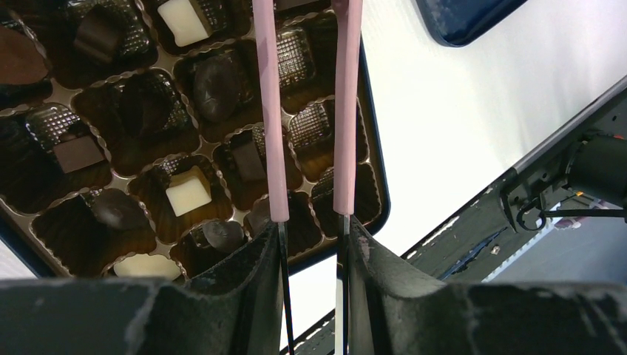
Q: Sweeping right in the camera image, does the gripper travel away from or toward the brown gridded liner?
A: away from
Q: To pan the camera from the cream square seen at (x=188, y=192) toward the brown gridded liner, which way should it turn, left or right?
A: left
Q: Turning the camera which way, right or left, would fail to move the cream square toward the centre of the frame?
A: right
